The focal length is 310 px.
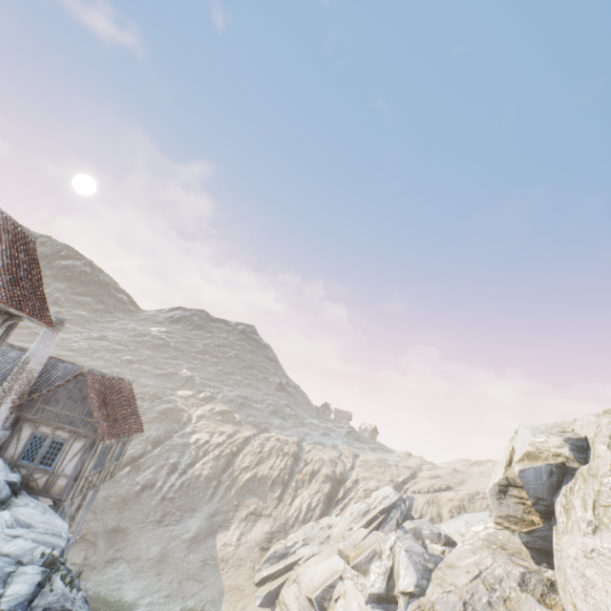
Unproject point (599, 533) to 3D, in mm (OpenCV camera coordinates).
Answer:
(15780, 12239, 16422)

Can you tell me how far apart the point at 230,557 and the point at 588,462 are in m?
32.3

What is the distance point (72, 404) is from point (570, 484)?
1209 inches

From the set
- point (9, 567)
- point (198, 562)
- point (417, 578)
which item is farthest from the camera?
point (198, 562)

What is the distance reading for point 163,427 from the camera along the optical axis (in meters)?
49.6

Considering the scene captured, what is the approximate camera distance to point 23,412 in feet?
50.4

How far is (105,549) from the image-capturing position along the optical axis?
27.8 meters

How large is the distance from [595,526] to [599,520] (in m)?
0.38

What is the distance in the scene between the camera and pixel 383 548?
25.9 meters

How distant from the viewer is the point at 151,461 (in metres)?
40.4

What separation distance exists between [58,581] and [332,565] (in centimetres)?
2579

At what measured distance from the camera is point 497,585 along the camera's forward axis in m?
19.8

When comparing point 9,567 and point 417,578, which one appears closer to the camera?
point 9,567

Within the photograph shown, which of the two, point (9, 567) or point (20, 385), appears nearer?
point (9, 567)

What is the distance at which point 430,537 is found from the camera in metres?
26.9

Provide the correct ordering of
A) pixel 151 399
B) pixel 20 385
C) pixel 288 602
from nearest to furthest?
1. pixel 20 385
2. pixel 288 602
3. pixel 151 399

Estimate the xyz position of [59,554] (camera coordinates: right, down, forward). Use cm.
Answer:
(-845, 855, 1050)

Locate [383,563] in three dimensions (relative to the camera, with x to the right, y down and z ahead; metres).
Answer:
(6.23, 20.67, 24.45)

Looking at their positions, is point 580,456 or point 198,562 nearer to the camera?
point 580,456

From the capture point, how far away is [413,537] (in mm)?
27250

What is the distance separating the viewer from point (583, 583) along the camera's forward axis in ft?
52.8

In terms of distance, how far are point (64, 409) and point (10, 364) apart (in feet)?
17.5

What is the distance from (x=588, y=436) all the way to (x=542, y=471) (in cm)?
397
